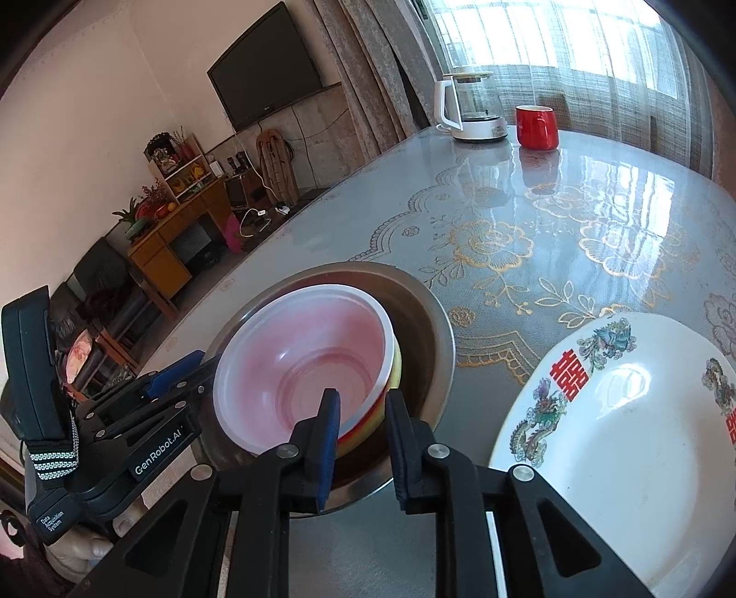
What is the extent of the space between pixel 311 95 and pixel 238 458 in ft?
5.347

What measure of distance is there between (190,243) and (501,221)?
295.7 centimetres

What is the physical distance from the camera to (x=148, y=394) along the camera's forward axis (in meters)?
0.151

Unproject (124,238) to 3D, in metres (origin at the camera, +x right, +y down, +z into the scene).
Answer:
(-2.226, -0.777, 1.869)

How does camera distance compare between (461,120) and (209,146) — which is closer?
(461,120)

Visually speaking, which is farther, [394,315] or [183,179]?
[183,179]

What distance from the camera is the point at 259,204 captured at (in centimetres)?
189.7

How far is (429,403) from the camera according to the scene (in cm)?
11.9

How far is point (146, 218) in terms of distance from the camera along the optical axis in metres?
1.963

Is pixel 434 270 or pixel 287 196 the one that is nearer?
pixel 434 270

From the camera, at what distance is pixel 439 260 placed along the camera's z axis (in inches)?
10.29

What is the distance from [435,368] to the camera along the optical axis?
0.427 ft

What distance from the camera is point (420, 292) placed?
0.165 metres

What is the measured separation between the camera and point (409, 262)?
27.3cm

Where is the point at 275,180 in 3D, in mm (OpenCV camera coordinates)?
(-592, -961, 1697)

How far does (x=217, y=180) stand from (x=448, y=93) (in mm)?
2410

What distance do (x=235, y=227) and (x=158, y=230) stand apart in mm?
734

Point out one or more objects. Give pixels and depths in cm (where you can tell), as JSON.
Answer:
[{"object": "yellow-red bowl", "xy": [368, 428], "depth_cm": 12.3}, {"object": "red mug", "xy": [536, 127], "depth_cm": 35.4}, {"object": "steel basin", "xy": [433, 313], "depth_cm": 15.1}, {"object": "pink plastic bowl", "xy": [304, 364], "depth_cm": 20.1}, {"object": "white kettle", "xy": [474, 111]}]
